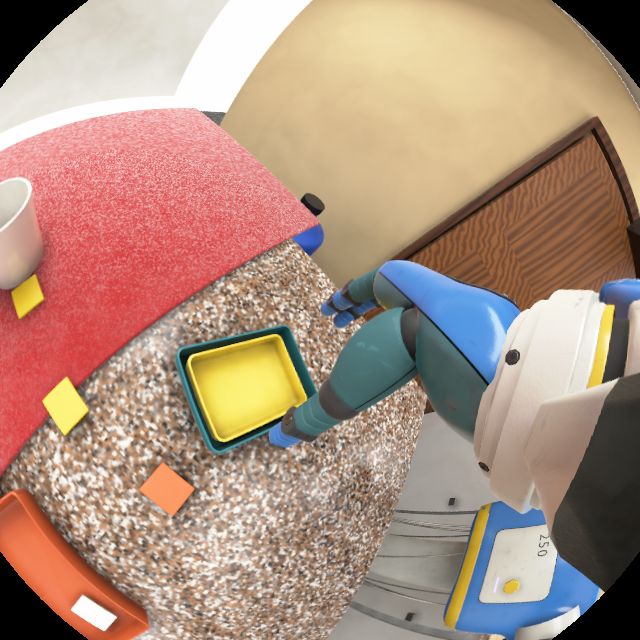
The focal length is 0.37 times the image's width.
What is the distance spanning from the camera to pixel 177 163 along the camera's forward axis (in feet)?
1.132

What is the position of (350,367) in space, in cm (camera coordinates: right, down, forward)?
(1.2, 1.9, 9.1)

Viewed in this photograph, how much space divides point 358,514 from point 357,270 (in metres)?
1.408

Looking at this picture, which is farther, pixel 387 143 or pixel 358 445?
pixel 387 143

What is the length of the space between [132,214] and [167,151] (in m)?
0.217

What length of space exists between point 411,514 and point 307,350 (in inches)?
57.72

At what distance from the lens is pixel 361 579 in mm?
219

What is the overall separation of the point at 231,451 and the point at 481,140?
1482 millimetres

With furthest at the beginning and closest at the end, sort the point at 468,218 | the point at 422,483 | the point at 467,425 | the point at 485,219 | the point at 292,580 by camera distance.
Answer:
the point at 422,483 > the point at 468,218 > the point at 485,219 > the point at 292,580 > the point at 467,425

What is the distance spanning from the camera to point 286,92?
3.240 feet

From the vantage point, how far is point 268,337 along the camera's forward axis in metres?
0.302

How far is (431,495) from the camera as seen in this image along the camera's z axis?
42.52 inches

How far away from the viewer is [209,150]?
16.51 inches

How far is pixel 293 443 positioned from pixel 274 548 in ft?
0.747

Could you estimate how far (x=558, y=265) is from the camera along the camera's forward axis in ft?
2.591

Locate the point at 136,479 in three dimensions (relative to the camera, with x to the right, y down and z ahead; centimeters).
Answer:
(-18.9, 16.4, 15.3)

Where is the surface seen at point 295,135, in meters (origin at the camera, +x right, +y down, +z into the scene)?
(-0.152, -1.141, 1.159)

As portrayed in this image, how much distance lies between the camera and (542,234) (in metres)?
0.774

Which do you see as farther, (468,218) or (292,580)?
(468,218)

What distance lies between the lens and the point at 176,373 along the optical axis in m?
0.235

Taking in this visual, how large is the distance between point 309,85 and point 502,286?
1.613m

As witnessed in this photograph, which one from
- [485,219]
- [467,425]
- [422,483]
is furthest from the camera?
[422,483]

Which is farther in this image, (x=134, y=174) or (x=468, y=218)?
(x=468, y=218)
